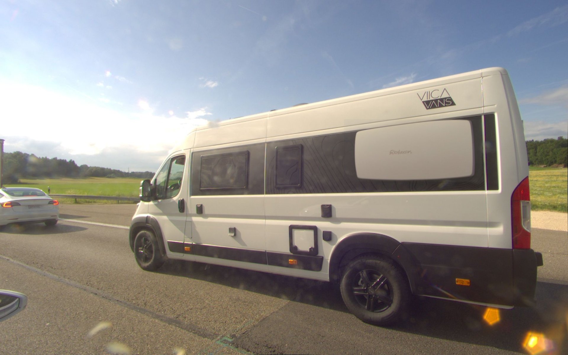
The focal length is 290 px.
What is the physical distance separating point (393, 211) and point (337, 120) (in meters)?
1.16

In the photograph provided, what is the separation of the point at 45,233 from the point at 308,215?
968 centimetres

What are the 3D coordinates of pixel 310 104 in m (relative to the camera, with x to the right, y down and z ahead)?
(0.32, -0.94, 3.64)

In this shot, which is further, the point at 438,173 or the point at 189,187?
the point at 189,187

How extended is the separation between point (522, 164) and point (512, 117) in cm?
40

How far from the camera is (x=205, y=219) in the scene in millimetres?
4392

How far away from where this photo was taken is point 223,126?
172 inches

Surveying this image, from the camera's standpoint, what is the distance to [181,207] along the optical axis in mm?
4612

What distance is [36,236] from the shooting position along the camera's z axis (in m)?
8.67

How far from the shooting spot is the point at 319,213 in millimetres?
3401

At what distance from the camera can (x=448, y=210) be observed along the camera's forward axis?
8.89ft

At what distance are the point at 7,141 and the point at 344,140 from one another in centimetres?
2117

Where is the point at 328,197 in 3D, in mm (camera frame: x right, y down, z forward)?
(505, 160, 3331)

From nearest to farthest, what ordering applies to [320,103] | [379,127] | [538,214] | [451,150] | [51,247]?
[538,214] < [379,127] < [320,103] < [451,150] < [51,247]

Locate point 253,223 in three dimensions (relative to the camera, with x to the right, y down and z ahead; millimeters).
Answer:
(-419, 520, 3890)

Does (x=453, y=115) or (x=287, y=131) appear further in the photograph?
(x=287, y=131)

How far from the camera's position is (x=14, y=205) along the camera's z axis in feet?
31.9

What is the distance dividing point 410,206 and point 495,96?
119 centimetres

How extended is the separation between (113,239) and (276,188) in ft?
21.2

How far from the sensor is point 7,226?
10.4 meters

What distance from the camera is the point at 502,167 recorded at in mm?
2470

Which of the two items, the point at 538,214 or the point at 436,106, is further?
the point at 436,106

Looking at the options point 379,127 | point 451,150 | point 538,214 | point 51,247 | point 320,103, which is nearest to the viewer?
point 538,214
